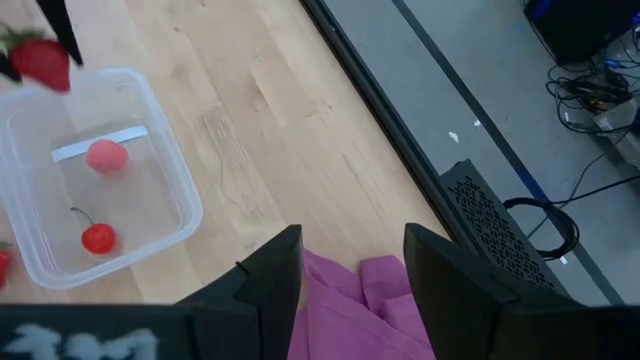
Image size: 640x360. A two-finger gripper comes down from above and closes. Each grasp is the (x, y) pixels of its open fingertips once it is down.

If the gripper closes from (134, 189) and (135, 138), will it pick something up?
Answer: No

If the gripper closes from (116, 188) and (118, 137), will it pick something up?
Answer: Yes

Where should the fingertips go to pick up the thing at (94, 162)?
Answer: [[86, 179], [138, 147]]

